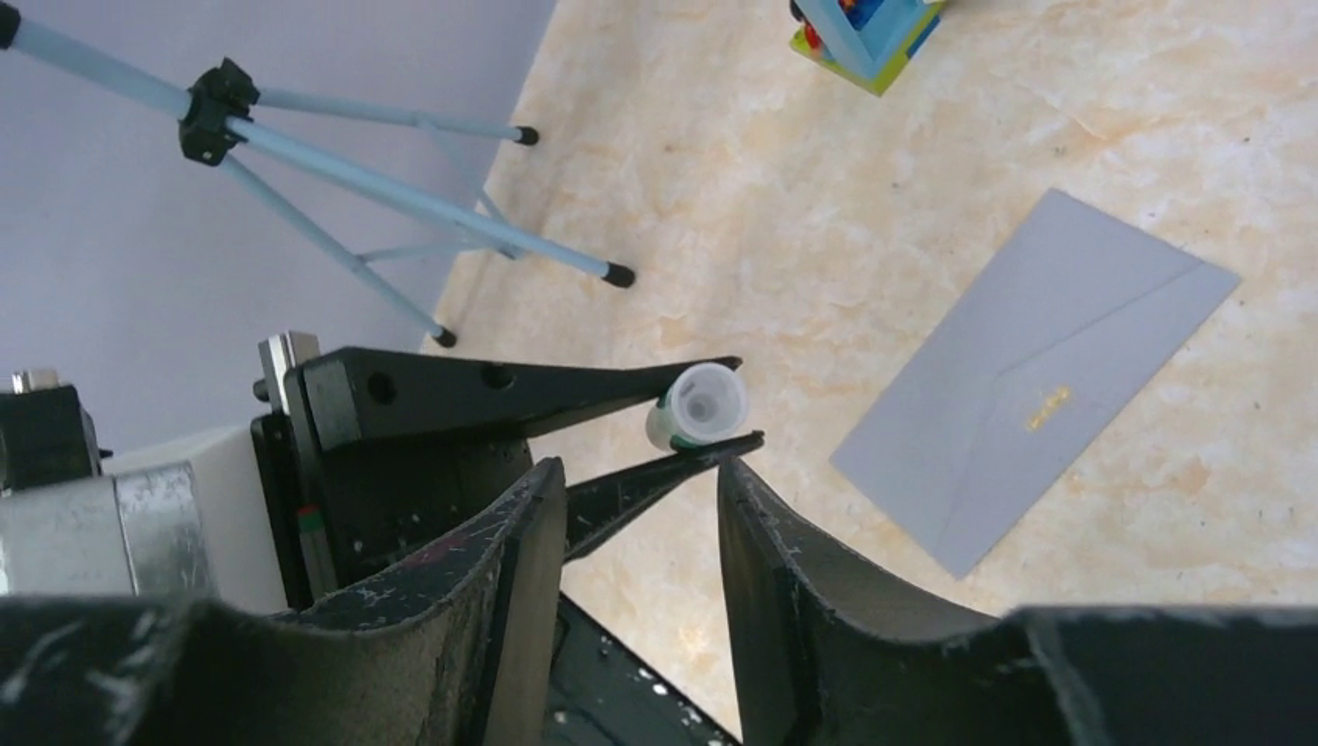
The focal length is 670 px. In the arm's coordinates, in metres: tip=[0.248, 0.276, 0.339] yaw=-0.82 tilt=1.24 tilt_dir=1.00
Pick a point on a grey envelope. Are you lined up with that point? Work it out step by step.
Grey envelope: at (1087, 302)
Where the gripper would land, going straight down: (960, 538)
Offset right in the image ~ 0.087 m
Offset up in the image ~ 0.131 m
Image right, in the arm's axes = (cos(yaw), sin(yaw)) = (cos(-0.82), sin(-0.82)) = (0.682, -0.731)
Image up, in the arm's axes = (-sin(yaw), cos(yaw)) = (0.731, 0.682)
Move = offset right * image right + offset up * image up = 0.087 * (0.682, -0.731) + 0.131 * (0.731, 0.682) = (0.155, 0.026) m
Goal = tip + move = (0.248, 0.276) + (0.155, 0.026) = (0.403, 0.302) m
Distance to move = sqrt(0.155**2 + 0.026**2) = 0.157 m
Lined up (within 0.02 m)? 0.157 >= 0.02, so no
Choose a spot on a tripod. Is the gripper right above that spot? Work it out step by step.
Tripod: at (207, 108)
Where the gripper would land, going straight down: (960, 538)
Offset right in the image ~ -0.353 m
Offset up in the image ~ 0.261 m
Image right, in the arm's axes = (cos(yaw), sin(yaw)) = (cos(-0.82), sin(-0.82)) = (0.682, -0.731)
Image up, in the arm's axes = (-sin(yaw), cos(yaw)) = (0.731, 0.682)
Move = offset right * image right + offset up * image up = -0.353 * (0.682, -0.731) + 0.261 * (0.731, 0.682) = (-0.050, 0.436) m
Goal = tip + move = (0.248, 0.276) + (-0.050, 0.436) = (0.198, 0.712) m
Distance to move = sqrt((-0.050)**2 + 0.436**2) = 0.439 m
Lined up (within 0.02 m)? 0.439 >= 0.02, so no
